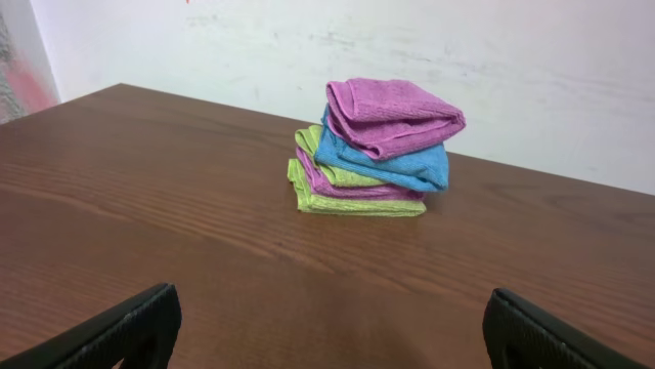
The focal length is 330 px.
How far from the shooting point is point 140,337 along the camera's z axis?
0.253 ft

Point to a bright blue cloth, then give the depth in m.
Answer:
[384,165], 0.369 m

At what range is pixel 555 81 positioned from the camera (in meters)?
0.547

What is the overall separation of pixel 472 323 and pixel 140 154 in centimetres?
45.8

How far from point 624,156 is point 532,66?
235 mm

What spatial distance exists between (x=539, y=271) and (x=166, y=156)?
496mm

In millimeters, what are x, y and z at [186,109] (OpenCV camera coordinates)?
(-265, -140, 611)

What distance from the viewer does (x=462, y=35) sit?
547 mm

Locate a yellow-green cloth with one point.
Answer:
(353, 206)

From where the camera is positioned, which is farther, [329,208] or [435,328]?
[329,208]

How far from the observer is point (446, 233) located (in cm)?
40.5

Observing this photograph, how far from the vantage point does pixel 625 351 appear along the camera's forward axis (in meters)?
0.296

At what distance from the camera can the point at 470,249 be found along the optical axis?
1.264ft

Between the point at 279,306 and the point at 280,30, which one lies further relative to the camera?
the point at 280,30

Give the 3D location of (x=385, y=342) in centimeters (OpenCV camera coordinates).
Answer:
(4.5, 12.9, 27.2)

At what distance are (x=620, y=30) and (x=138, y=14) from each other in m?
0.829

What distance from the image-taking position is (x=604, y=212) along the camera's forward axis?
50.0cm

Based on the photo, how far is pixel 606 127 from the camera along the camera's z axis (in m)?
0.562

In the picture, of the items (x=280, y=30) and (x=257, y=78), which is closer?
(x=280, y=30)

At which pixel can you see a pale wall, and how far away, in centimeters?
(512, 62), 54.8 centimeters
